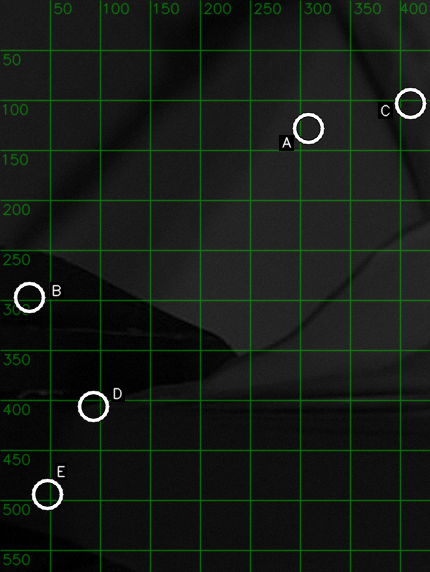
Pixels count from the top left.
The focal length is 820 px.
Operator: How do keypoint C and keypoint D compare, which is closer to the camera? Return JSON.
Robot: {"result": "keypoint D"}
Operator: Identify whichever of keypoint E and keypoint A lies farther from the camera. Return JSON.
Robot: {"result": "keypoint A"}
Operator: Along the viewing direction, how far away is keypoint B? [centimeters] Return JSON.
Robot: {"result_cm": 6.9}
